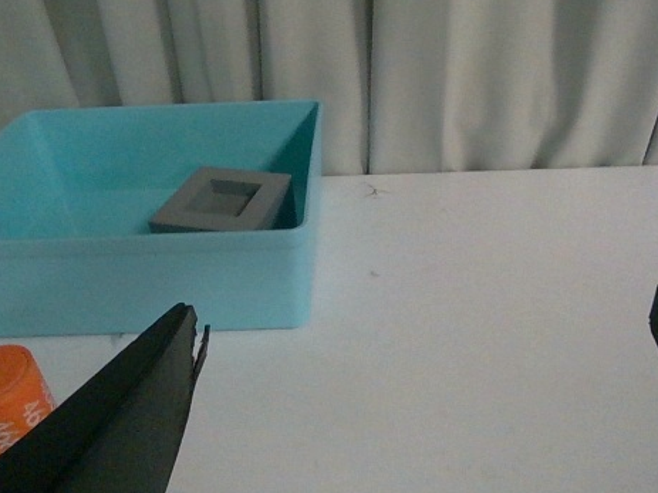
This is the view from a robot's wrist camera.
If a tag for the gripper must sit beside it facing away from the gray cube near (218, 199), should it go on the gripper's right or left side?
right
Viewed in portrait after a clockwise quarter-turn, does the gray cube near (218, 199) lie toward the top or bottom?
top
